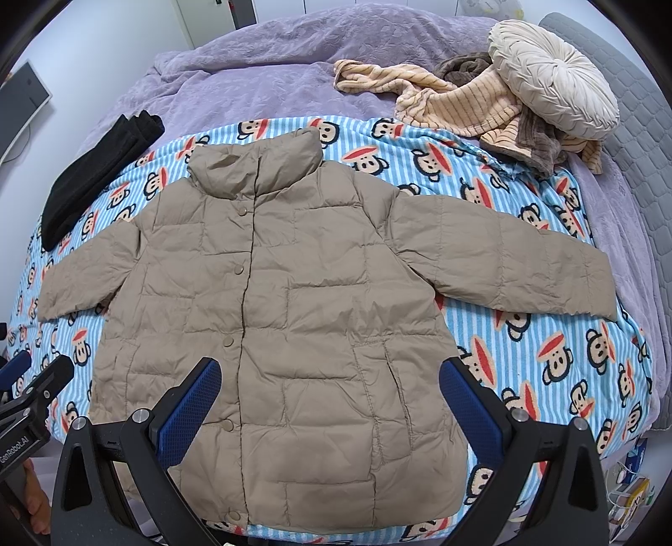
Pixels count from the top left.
**Question:** Straight-line distance, pixel [275, 242] to pixel [439, 127]?
A: 21.4cm
B: 41.6cm
**Answer:** B: 41.6cm

**Question:** farther from camera: pixel [275, 242] or pixel [172, 122]?
A: pixel [172, 122]
B: pixel [275, 242]
**Answer:** A: pixel [172, 122]

**Question:** How far is pixel [424, 315] from me, looking through this camera?
A: 30.8cm
B: 10.7cm
C: 18.2cm
**Answer:** A: 30.8cm

**Question:** How far from the camera would you say pixel [439, 127] is?
A: 5.1cm
B: 21.1cm
C: 10.4cm
D: 43.0cm
**Answer:** D: 43.0cm

